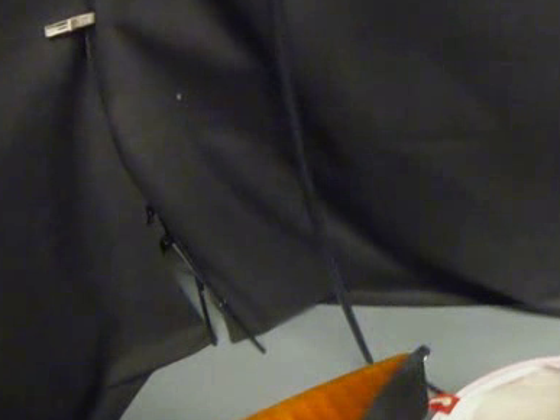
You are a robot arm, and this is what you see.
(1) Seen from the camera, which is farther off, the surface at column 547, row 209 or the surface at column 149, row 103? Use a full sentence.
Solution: In terms of distance to the camera, between the surface at column 547, row 209 and the surface at column 149, row 103 the larger belongs to the surface at column 149, row 103.
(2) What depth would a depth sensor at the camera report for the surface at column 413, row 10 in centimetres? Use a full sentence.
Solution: The camera is separated from the surface at column 413, row 10 by 61.6cm.
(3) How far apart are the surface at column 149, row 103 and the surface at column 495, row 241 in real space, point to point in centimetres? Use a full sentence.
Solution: The distance separating the surface at column 149, row 103 and the surface at column 495, row 241 is roughly 78.4cm.
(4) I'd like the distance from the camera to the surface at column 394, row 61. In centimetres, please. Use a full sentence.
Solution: Looking through the camera, the surface at column 394, row 61 is about 68.4cm away.
